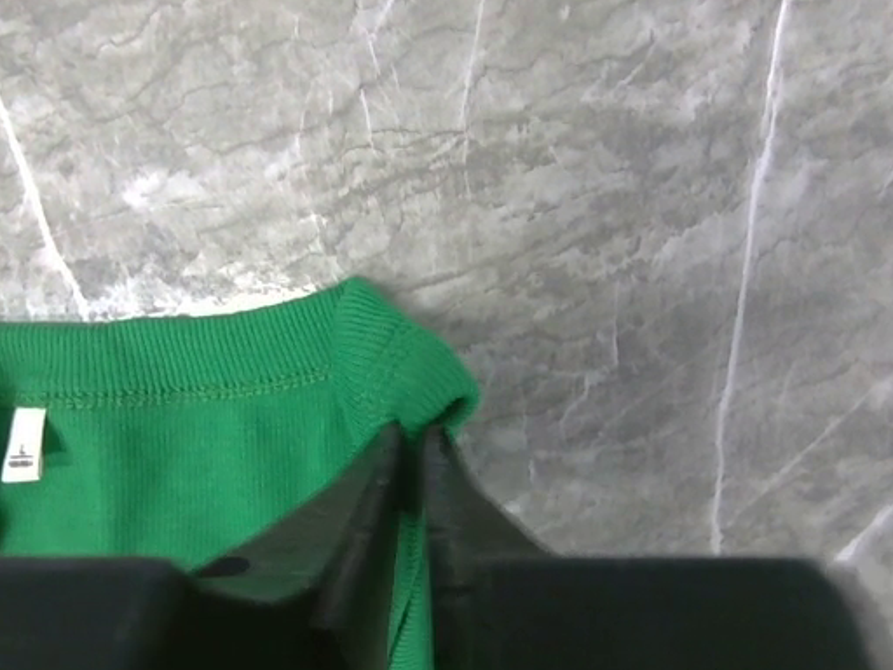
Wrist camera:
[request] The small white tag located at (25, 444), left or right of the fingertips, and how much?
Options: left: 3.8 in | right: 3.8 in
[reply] left: 3.8 in
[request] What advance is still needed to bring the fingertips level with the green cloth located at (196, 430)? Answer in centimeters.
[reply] 1.7 cm
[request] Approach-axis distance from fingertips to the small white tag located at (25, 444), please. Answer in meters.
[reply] 0.010 m
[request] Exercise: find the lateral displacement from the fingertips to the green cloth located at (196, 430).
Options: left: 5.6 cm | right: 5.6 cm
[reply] left: 5.6 cm
